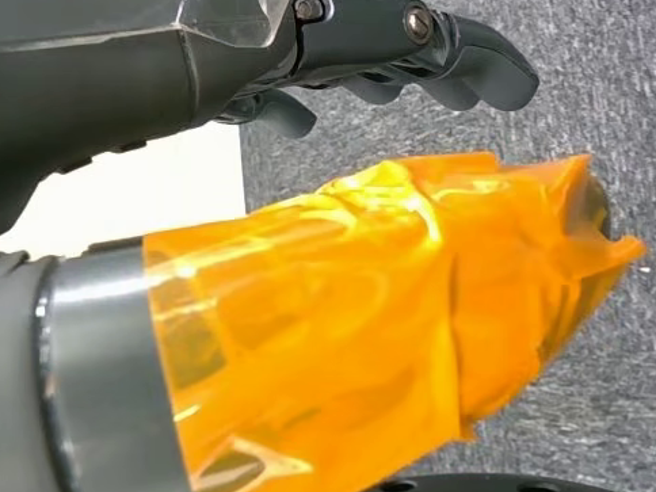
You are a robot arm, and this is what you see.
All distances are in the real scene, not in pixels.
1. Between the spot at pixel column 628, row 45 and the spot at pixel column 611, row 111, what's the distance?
approximately 6.5 cm
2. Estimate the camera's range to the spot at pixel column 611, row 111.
approximately 56.9 cm
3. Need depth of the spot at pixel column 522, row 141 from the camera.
approximately 65.7 cm
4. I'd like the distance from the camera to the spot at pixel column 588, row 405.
approximately 59.6 cm
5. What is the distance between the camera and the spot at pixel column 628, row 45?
approximately 55.5 cm
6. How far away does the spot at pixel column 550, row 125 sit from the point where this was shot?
approximately 62.8 cm
